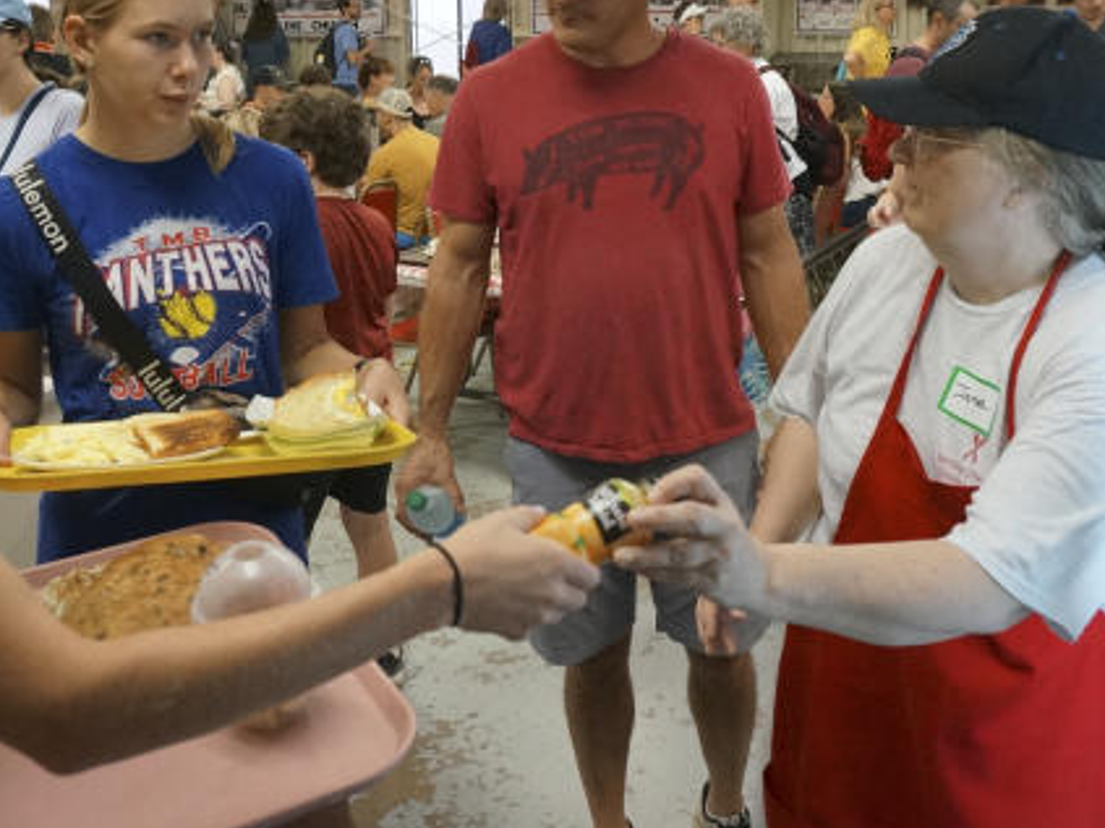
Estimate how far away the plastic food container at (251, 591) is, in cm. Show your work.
Edges: (262, 539), (247, 729)
Physical size ≈ 19.3 cm
Size in the image = √((262 − 247)² + (729 − 539)²) = 191 px
Focal length ≈ 1150 px
Distance from the camera = focal length × physical size / size in the image = 1150 × 19.3 / 191 = 116.2 cm
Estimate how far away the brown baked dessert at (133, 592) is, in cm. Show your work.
Edges: (43, 588), (220, 552)
Physical size ≈ 20.3 cm
Size in the image = √((220 − 43)² + (588 − 552)²) = 181 px
Distance from the camera = focal length × physical size / size in the image = 1150 × 20.3 / 181 = 129.0 cm
